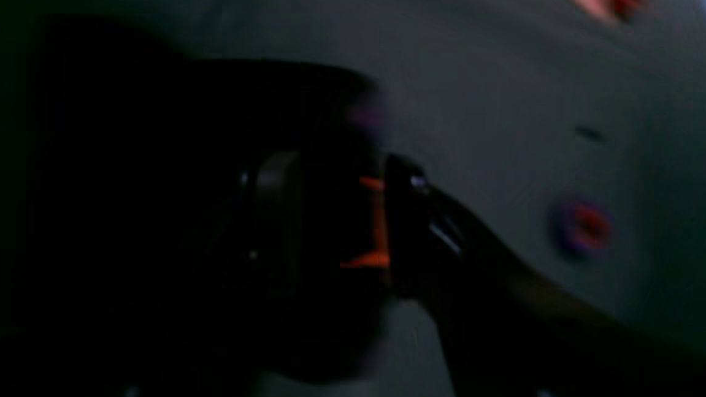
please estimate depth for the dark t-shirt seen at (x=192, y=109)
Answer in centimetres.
18.6 cm.
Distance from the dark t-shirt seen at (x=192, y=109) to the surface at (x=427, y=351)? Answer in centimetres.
22.7 cm.
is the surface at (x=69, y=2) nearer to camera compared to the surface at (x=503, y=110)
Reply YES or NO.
YES.
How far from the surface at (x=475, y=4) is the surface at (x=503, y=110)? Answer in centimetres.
10.2 cm.
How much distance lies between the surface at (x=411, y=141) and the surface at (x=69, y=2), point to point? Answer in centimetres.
24.6 cm.
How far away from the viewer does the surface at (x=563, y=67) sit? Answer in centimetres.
33.5 cm.
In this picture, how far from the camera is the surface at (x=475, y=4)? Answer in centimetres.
30.9 cm.
